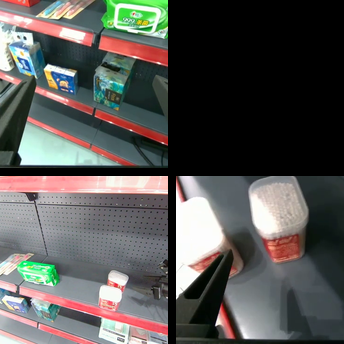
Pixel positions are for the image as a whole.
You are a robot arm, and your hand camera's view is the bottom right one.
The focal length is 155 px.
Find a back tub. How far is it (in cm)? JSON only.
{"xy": [279, 218], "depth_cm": 17.6}
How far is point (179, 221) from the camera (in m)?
0.19
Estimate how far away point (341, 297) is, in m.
0.19
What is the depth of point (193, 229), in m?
0.18
